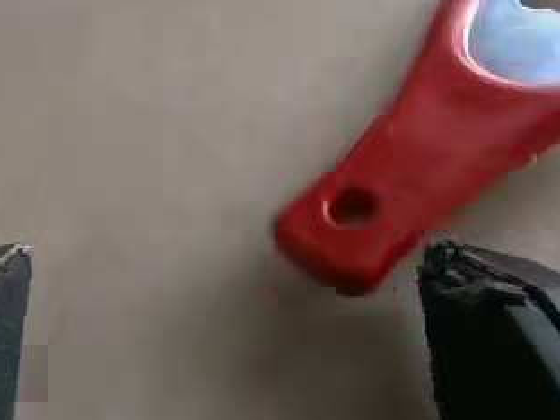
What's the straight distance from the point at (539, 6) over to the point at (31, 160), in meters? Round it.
0.10 m

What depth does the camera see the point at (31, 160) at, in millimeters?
131 mm

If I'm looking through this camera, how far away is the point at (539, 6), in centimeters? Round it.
13 cm

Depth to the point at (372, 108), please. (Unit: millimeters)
127 mm

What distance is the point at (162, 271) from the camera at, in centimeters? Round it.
11 cm

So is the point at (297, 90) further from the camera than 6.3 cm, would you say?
yes

